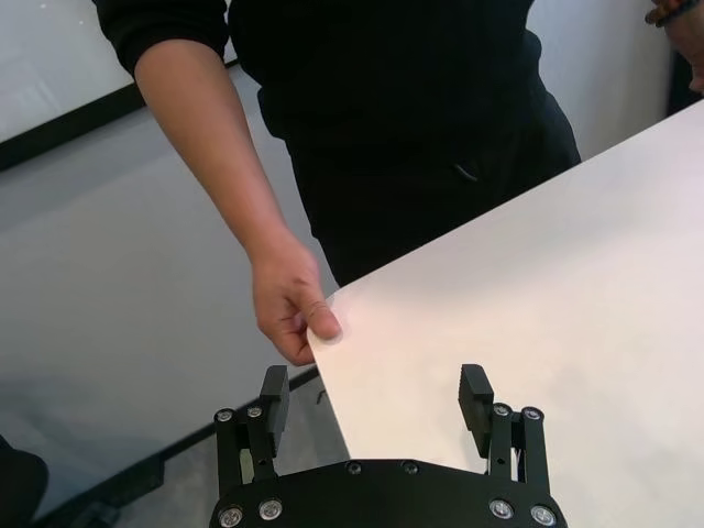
the dark skirting strip at (66, 136) distance to camera = 993 mm
the spot at (209, 33) distance to camera = 424 mm
the spot at (292, 249) distance to camera = 375 mm
the spot at (616, 395) distance to camera = 216 mm
the spot at (419, 46) distance to camera = 421 mm
the spot at (74, 354) distance to camera = 1235 mm
the spot at (348, 169) depth value = 516 mm
